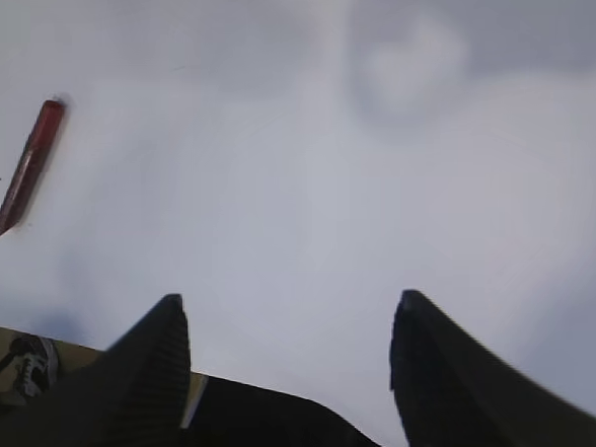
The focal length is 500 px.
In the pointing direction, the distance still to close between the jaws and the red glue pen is 23.1 centimetres.
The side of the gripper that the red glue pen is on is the left.
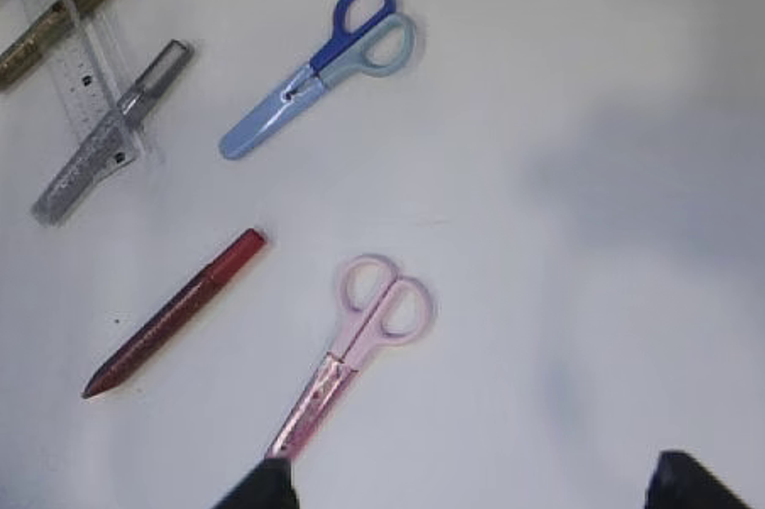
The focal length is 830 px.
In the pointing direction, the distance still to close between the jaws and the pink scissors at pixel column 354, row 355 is 27.2 centimetres.
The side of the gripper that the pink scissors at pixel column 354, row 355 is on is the left.
